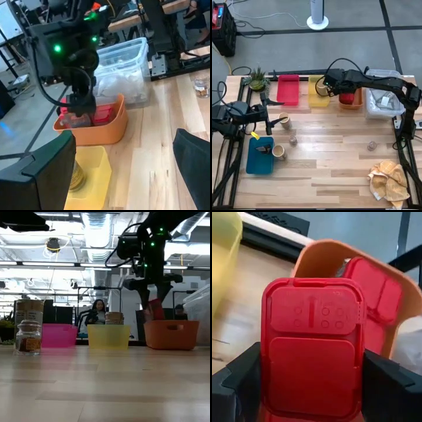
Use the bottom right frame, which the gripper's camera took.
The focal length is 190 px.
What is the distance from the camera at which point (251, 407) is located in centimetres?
7.4

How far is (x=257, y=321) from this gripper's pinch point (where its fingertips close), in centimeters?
13.8

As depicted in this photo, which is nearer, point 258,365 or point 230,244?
point 258,365

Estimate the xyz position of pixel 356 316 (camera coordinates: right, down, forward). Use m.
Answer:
(0.017, 0.000, 0.084)

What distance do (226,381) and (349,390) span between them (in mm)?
51

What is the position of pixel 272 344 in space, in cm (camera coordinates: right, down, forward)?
(-2.0, 1.2, 8.2)

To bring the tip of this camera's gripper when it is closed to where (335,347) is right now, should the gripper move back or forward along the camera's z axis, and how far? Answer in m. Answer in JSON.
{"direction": "back", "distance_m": 0.027}

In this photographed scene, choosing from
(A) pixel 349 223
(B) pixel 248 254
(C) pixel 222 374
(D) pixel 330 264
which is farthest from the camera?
(A) pixel 349 223

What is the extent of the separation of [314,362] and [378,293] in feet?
0.43

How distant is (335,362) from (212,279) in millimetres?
200

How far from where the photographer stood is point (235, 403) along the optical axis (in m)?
0.06

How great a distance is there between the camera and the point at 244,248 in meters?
0.23

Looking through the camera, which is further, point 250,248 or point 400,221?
point 400,221

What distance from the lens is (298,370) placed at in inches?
3.24

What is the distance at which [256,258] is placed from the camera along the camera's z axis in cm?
23.9

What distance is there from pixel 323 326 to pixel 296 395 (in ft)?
0.11

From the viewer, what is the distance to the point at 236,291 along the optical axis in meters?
0.22

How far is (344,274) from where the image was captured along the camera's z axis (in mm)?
180

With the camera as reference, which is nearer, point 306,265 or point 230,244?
point 306,265

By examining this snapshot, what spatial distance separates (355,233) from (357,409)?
1416 millimetres

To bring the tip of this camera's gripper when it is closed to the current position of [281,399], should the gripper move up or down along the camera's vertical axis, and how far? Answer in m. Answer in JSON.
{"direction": "down", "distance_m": 0.018}

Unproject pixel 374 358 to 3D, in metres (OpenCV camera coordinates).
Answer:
(0.025, 0.018, 0.087)

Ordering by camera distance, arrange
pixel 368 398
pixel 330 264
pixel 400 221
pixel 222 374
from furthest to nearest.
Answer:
pixel 400 221 → pixel 330 264 → pixel 368 398 → pixel 222 374

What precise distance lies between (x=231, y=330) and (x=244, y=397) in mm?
168

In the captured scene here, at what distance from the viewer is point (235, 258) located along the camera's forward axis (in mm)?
219

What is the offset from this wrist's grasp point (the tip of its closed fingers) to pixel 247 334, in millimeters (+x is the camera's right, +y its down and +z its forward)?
(-79, 2, 113)

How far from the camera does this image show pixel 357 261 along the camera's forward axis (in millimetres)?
186
